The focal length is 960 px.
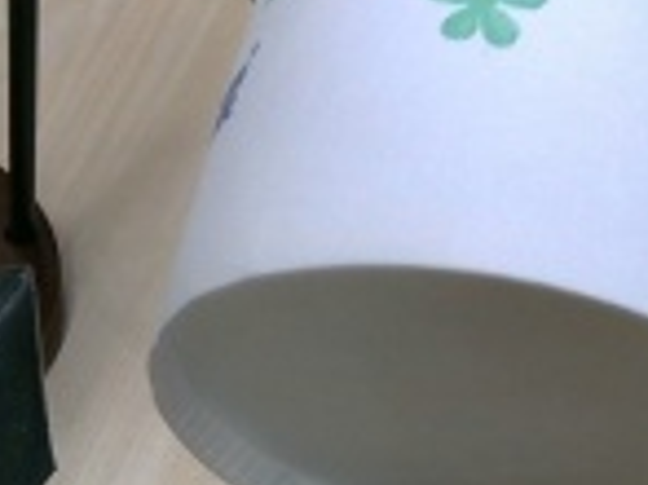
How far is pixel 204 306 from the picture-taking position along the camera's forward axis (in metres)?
0.072

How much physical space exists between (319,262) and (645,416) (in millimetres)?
28

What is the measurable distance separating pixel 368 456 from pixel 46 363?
174 millimetres

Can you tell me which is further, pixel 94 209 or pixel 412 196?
pixel 94 209

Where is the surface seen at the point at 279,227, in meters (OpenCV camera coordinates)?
(-0.003, -0.001, 0.068)

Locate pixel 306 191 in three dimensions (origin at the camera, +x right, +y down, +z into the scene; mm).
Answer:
(-1, -4, 69)

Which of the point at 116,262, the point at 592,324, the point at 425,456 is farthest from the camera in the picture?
the point at 116,262

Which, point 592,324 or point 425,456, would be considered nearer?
point 592,324

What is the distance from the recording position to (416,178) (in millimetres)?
66

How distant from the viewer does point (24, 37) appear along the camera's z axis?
21.0 cm

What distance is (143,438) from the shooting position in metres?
0.238

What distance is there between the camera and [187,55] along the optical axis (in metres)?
0.342

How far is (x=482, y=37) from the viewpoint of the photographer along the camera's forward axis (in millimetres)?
70

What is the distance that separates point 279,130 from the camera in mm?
74

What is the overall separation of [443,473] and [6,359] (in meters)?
0.042

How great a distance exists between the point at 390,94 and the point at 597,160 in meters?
0.015

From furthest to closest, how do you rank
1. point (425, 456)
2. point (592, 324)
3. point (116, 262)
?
point (116, 262), point (425, 456), point (592, 324)

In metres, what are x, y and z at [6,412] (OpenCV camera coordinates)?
(-0.029, 0.016, 0.087)

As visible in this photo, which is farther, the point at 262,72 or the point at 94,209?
the point at 94,209

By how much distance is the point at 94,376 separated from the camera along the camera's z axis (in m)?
0.247

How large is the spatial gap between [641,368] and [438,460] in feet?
0.084

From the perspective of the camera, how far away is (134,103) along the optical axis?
1.048 ft
